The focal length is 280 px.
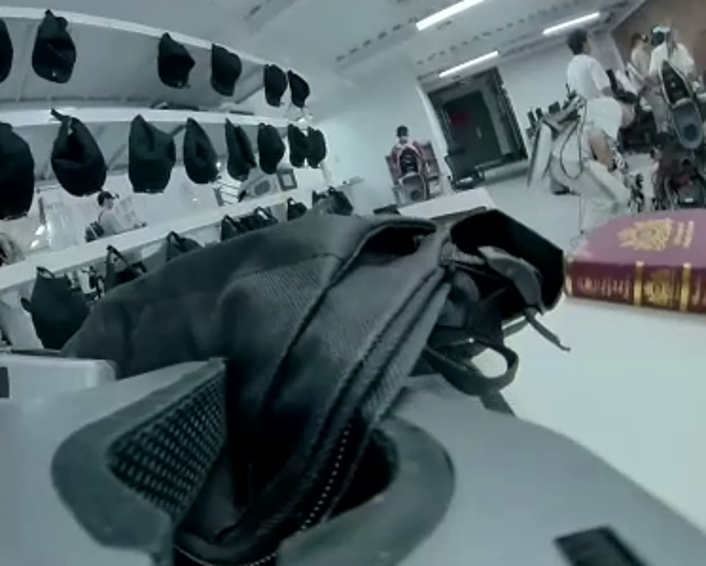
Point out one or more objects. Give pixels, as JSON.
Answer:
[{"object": "zipper", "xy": [335, 468]}]

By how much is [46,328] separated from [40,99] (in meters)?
1.196

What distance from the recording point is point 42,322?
40.9 cm

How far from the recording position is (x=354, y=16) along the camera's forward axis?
2550mm

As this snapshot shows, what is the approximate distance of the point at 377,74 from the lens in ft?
14.212

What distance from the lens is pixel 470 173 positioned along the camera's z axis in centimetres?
491.1

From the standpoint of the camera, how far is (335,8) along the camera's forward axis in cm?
226.4

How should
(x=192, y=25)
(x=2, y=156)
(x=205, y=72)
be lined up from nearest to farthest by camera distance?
(x=2, y=156)
(x=205, y=72)
(x=192, y=25)

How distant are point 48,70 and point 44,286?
2.119 feet

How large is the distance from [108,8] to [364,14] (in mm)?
2835

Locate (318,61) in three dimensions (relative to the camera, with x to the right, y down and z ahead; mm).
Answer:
(-305, -3184, 3388)

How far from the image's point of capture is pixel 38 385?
0.100 meters

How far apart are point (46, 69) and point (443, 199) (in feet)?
7.380

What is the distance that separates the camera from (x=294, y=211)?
1.350 meters

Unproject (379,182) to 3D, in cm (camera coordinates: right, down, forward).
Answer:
(54.8, -182.0, 519.2)

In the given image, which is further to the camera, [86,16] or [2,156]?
[86,16]

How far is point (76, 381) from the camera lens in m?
0.122

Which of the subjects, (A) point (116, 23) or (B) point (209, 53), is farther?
(B) point (209, 53)
